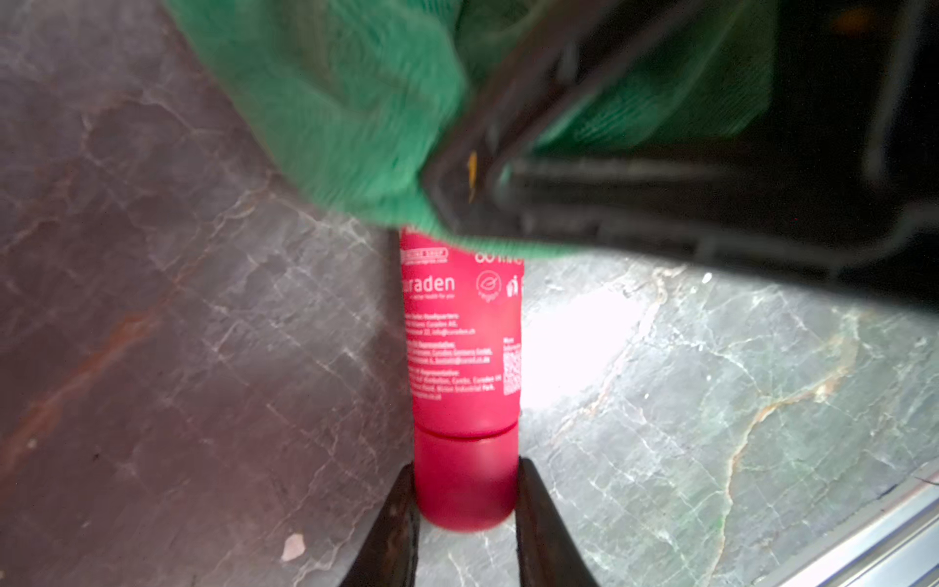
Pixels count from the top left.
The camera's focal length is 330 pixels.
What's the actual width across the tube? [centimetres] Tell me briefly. The tube: about 2.7cm.
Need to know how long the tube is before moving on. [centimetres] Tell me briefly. 6.1cm or so.
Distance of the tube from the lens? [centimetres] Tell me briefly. 7.5cm or so.
